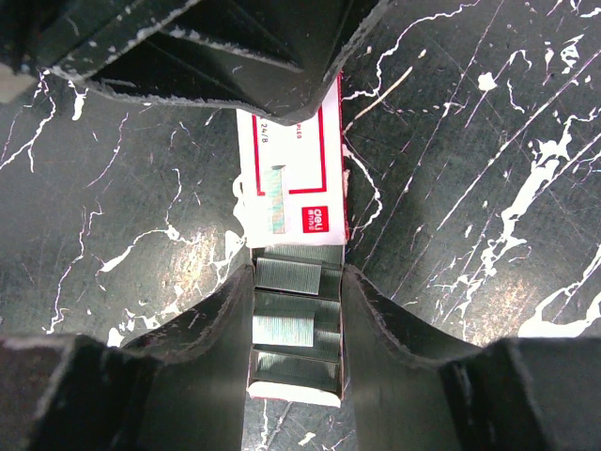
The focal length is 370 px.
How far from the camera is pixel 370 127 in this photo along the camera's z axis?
14.6 centimetres

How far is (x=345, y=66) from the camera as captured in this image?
0.144 meters

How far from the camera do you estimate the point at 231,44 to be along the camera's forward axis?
0.235 ft

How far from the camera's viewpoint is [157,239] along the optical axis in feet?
0.532

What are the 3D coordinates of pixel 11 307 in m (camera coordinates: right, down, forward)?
(-0.141, 0.038, 0.175)

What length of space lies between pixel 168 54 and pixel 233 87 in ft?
0.068

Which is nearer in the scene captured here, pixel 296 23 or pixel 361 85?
pixel 296 23

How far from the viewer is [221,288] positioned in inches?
4.55

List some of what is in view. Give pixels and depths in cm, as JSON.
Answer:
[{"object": "tray", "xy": [291, 393], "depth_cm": 15.0}]

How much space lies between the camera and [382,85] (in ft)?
0.470

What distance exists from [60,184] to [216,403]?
140 mm

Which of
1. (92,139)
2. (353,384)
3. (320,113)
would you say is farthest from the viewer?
(92,139)

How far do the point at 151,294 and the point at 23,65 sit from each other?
133 mm

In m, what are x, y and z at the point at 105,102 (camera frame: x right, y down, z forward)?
(-0.086, -0.055, 0.158)

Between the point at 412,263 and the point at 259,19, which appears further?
the point at 412,263

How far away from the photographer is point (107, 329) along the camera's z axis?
170mm

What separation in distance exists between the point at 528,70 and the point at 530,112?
0.015 metres

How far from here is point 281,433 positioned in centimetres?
16.5
